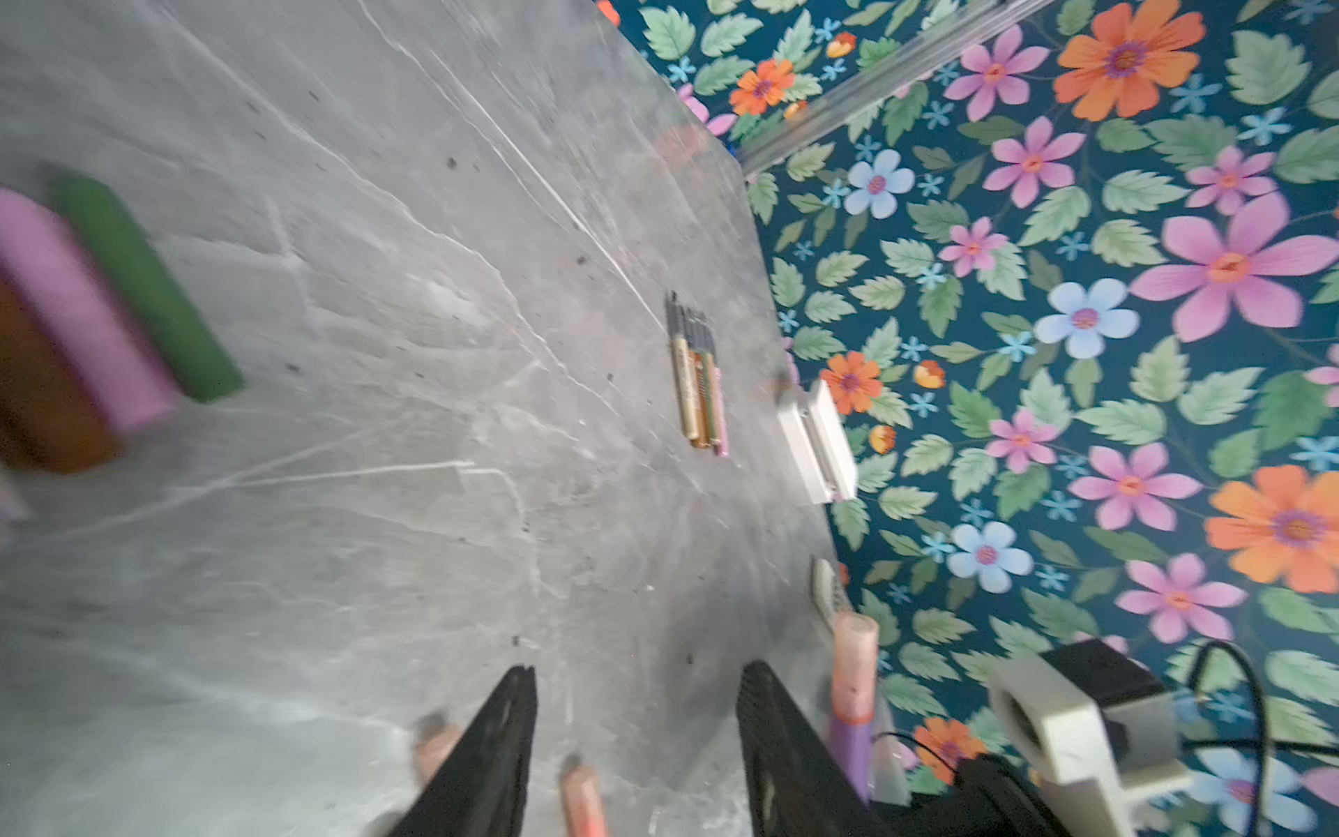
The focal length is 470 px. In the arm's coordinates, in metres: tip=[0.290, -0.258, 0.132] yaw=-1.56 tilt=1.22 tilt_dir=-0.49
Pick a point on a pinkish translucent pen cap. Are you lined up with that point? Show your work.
Pinkish translucent pen cap: at (858, 629)
Spot straight below the gripper: (349, 699)
Offset right in the picture ~ 0.113 m
Offset up in the picture ~ 0.020 m
Picture right, in the arm's axes = (cos(yaw), sin(yaw)) = (cos(-1.56), sin(-1.56)) = (0.011, -1.000)
Picture up, in the arm's axes = (-sin(yaw), cos(yaw)) = (1.000, 0.011)
Move = offset right * picture right + offset up * picture up = 0.113 * (0.011, -1.000) + 0.020 * (1.000, 0.011) = (0.021, -0.113) m
New position = tip + move = (0.290, -0.258) + (0.021, -0.113) = (0.311, -0.371) m
Distance to move = sqrt(0.021**2 + (-0.113)**2) = 0.115 m
Lined up (within 0.02 m)? 0.115 >= 0.02, so no
